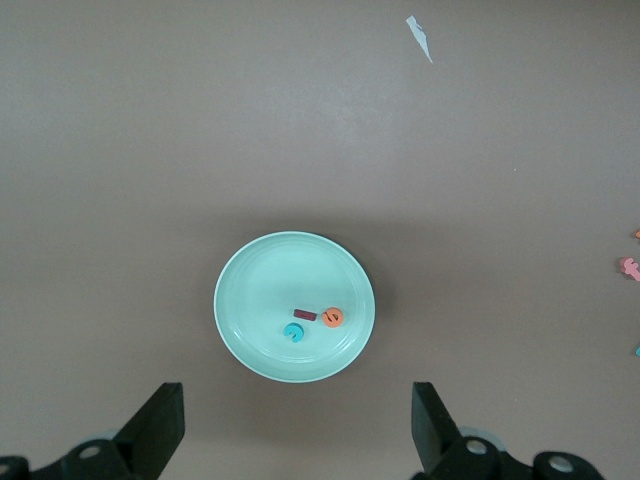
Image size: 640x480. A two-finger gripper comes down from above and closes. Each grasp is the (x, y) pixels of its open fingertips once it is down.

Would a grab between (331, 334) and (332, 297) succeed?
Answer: Yes

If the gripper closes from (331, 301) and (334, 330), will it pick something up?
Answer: Yes

